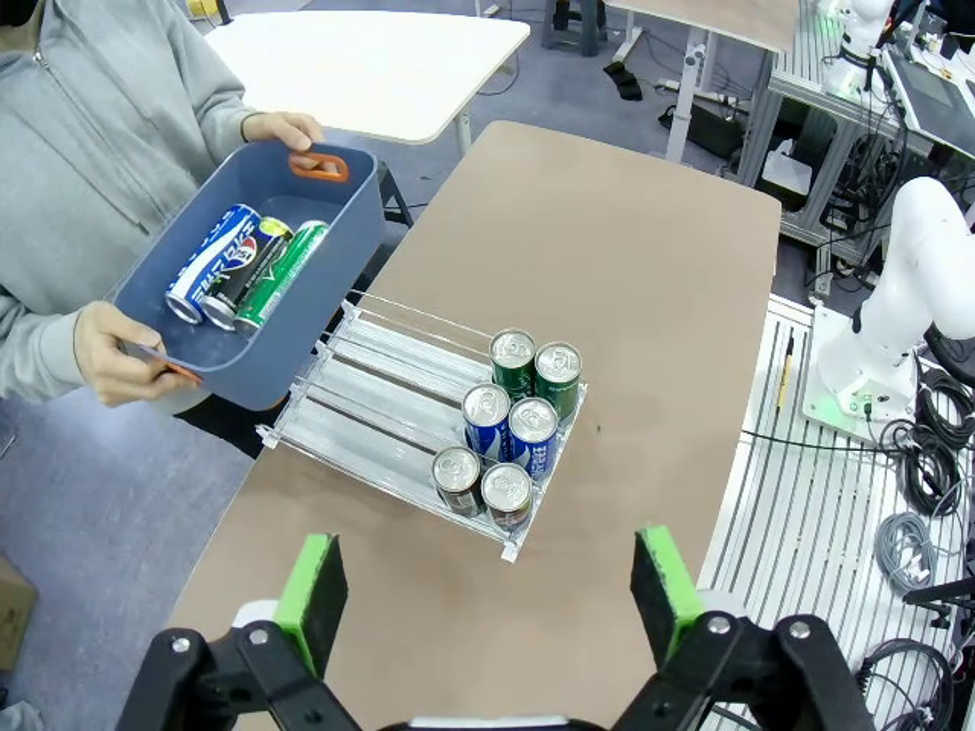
1. Which side of the blue can at pixel 188,290 needs a block so the green can at pixel 556,361 can't slide sideways into it, left or right, from the camera's view?
right
2. Counting the green can at pixel 556,361 and the blue can at pixel 188,290, how many lie further right in the image than the blue can at pixel 188,290: one or none?
one
3. For the longest reach from an image edge to the blue bin at pixel 252,372, should the arm enter from the right or left edge?
right
4. If the blue bin at pixel 252,372 were pushed directly away from the centre of the photo, which way would it move in the image, left or right?
left
